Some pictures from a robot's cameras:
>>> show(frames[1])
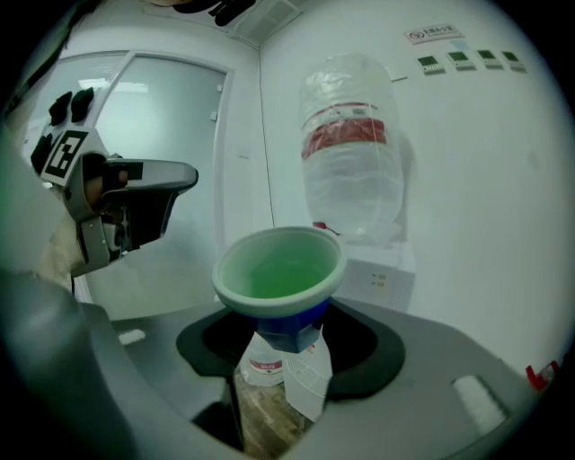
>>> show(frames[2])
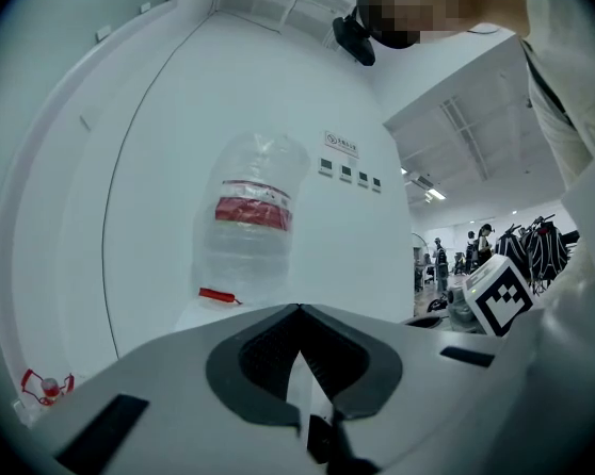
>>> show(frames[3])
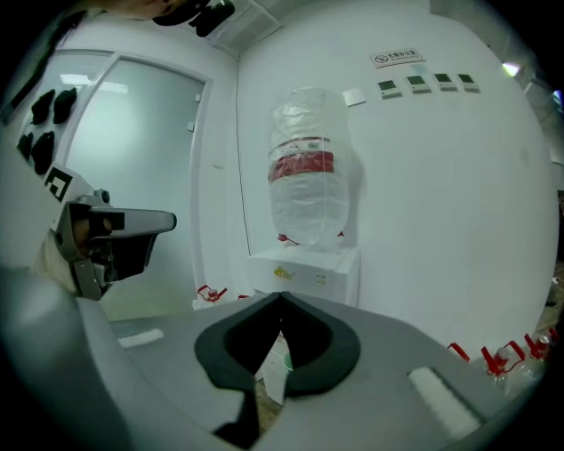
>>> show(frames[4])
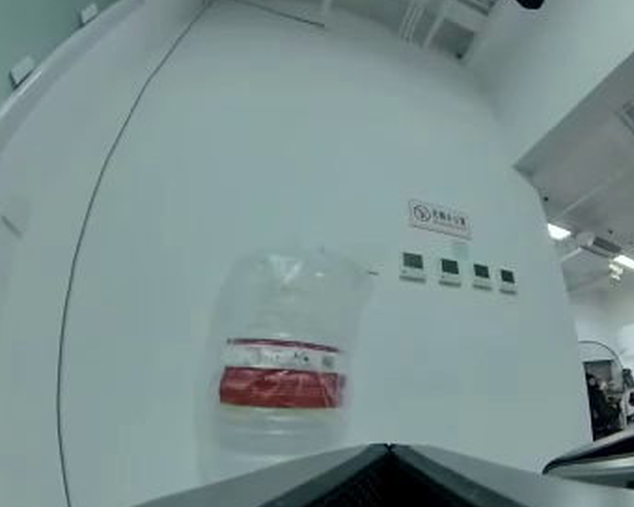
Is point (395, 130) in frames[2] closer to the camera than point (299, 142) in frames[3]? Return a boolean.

False

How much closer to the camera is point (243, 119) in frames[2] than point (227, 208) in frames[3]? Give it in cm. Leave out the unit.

37.9

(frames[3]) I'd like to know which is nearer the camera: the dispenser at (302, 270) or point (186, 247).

dispenser at (302, 270)

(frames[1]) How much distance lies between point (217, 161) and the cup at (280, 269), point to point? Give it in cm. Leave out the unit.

105.5

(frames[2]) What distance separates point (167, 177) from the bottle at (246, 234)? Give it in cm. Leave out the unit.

46.6

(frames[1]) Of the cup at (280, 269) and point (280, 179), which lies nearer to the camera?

cup at (280, 269)

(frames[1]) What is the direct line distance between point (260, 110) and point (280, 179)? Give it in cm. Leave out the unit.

70.6

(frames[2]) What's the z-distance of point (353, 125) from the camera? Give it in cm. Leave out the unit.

100.8

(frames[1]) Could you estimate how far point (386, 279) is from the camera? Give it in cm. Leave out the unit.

18.8

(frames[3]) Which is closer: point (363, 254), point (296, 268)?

point (296, 268)

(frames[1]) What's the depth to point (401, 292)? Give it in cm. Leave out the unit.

17.2

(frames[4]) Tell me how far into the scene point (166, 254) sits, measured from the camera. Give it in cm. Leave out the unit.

76.3

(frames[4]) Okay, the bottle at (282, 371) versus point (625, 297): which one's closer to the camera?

bottle at (282, 371)

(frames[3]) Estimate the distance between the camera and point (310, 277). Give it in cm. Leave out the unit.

29.0

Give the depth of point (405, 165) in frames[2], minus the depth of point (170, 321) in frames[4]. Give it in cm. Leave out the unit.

312.5

